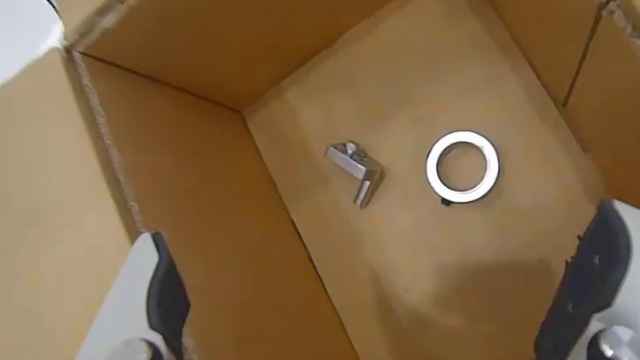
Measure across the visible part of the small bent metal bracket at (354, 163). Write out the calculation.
True size ≈ 4.7 cm
Endpoints: (341, 142), (373, 194)
Size in the image = √((373 - 341)² + (194 - 142)²) = 61 px
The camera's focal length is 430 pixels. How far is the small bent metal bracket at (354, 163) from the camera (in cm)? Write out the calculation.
Depth = focal length × true size / size in the image = 430 × 4.7 / 61 = 33.1 cm
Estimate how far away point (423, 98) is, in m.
0.320
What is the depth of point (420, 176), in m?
0.320
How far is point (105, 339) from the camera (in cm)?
8.9
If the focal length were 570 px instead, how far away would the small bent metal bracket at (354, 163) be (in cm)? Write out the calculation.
Depth = focal length × true size / size in the image = 570 × 4.7 / 61 = 43.9 cm
